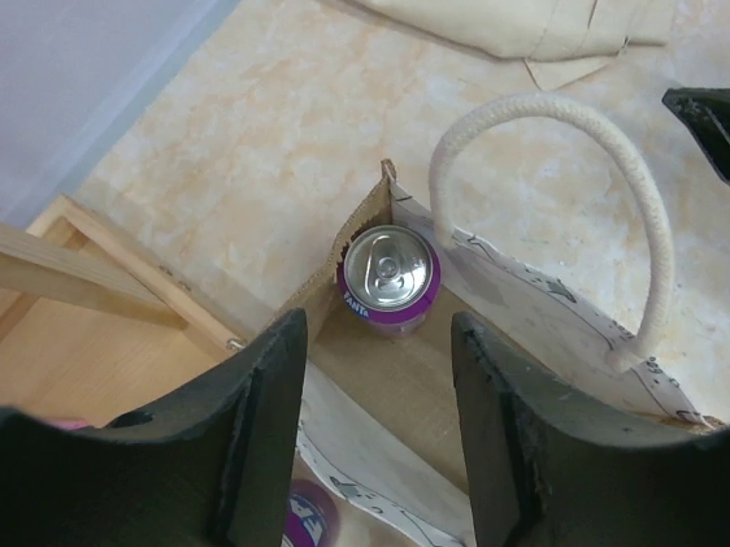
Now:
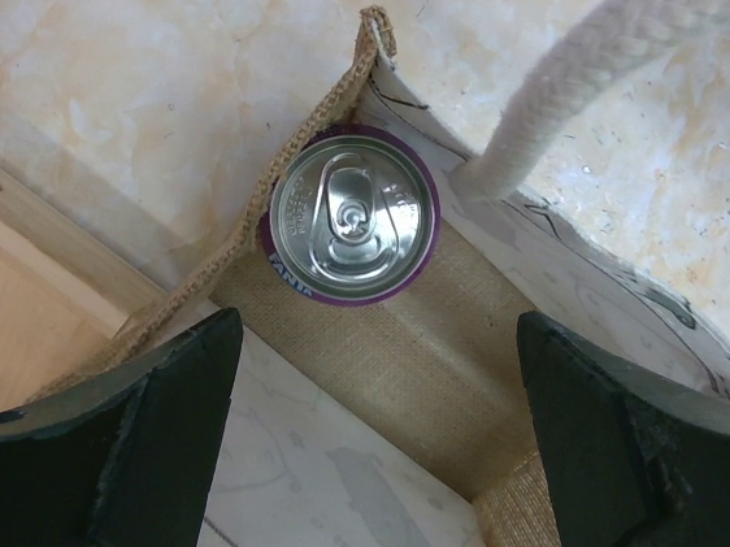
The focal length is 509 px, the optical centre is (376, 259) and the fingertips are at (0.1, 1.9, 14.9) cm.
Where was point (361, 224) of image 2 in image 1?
[392, 270]
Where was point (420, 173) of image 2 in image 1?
[424, 245]
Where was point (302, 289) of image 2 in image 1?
[363, 311]
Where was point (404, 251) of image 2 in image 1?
[418, 286]
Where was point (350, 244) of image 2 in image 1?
[387, 281]
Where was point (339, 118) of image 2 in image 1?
[377, 214]
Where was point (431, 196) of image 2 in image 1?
[431, 257]
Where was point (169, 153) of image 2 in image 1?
[284, 271]
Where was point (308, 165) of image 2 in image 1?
[364, 242]
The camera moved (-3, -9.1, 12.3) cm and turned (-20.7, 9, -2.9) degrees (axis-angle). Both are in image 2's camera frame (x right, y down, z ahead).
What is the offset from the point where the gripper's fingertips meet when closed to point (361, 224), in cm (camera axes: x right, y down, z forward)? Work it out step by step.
Same point in image 1: (392, 270)
Lens distortion: small
Corrected for the turn = (392, 270) rotated by (20.7, -9, 2.9) degrees = (314, 77)
Shift in y = 77 - 224 = -147 px
Pixels from centre = 77 - 259 = -182 px
Depth = (focal length * move down - pixels from centre * move ahead) / shift = (509 * (-9.1) - (-182) * 12.3) / (-147) = (-4631.9 - (-2238.6)) / (-147) = -2393.3 / (-147) = 16.3 cm
Right of the camera = (x - centre x) * depth / focal length = (361 - 376) * 16.3 / 509 = -0.5 cm
Down from the camera = (y - centre y) * depth / focal length = (224 - 259) * 16.3 / 509 = -1.1 cm
Offset = (right, down, depth) - fingertips = (-0.5, -1.1, 16.3) - (0.1, 1.9, 14.9) = (-0.6, -3.0, 1.4) cm
Would closing now pinch that exact spot? no
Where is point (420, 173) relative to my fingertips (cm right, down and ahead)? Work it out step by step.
Same point in image 1: (424, 245)
Lens distortion: small
Corrected for the turn = (424, 245) rotated by (20.7, -9, 2.9) degrees = (349, 51)
Shift in y = 51 - 173 = -122 px
Pixels from centre = 51 - 259 = -208 px
Depth = (focal length * move down - pixels from centre * move ahead) / shift = (509 * (-9.1) - (-208) * 12.3) / (-122) = (-4631.9 - (-2558.4)) / (-122) = -2073.5 / (-122) = 17.0 cm
Right of the camera = (x - centre x) * depth / focal length = (420 - 376) * 17.0 / 509 = 1.5 cm
Down from the camera = (y - centre y) * depth / focal length = (173 - 259) * 17.0 / 509 = -2.9 cm
Offset = (right, down, depth) - fingertips = (1.5, -2.9, 17.0) - (0.1, 1.9, 14.9) = (1.4, -4.8, 2.1) cm
Would closing now pinch that exact spot? no
